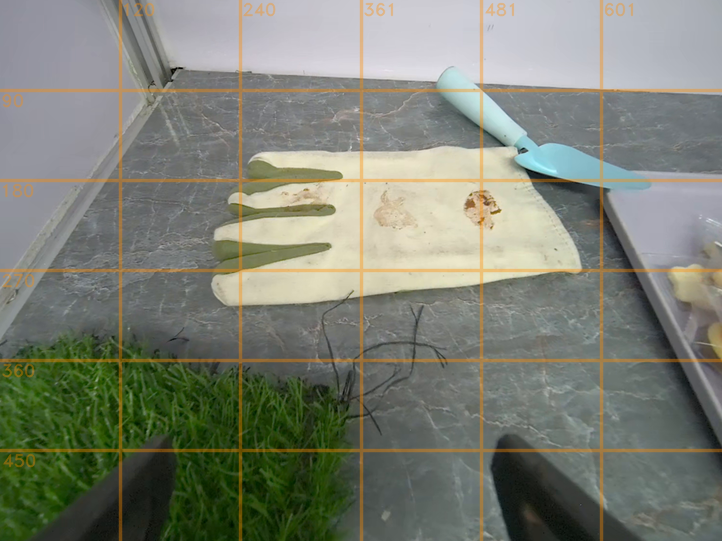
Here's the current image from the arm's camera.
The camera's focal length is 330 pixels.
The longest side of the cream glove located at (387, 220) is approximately 25.7 centimeters.
